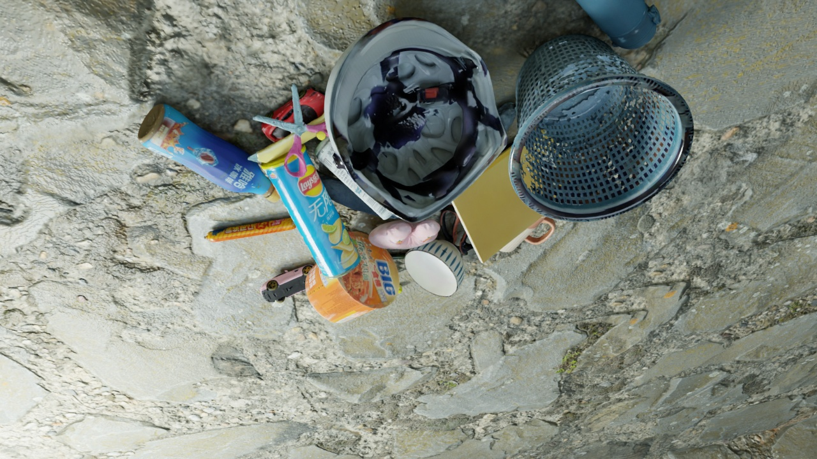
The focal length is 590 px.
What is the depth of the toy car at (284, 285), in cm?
111.9
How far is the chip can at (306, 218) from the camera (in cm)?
90.4
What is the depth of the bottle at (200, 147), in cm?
84.8
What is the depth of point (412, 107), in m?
0.706
